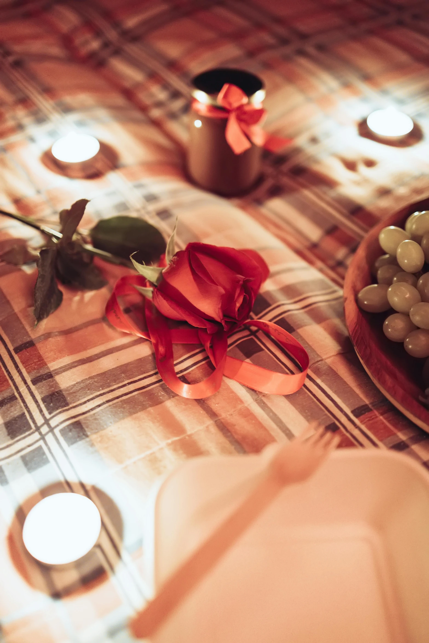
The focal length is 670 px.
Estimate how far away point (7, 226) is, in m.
0.483
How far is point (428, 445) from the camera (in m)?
0.388
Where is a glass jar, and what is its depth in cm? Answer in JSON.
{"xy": [213, 139], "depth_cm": 52.1}
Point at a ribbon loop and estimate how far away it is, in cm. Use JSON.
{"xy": [212, 346], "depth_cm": 40.8}
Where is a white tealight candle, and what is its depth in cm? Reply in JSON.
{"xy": [62, 528], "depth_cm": 34.2}
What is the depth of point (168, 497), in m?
0.338
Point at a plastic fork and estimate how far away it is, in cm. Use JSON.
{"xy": [236, 523], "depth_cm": 29.8}
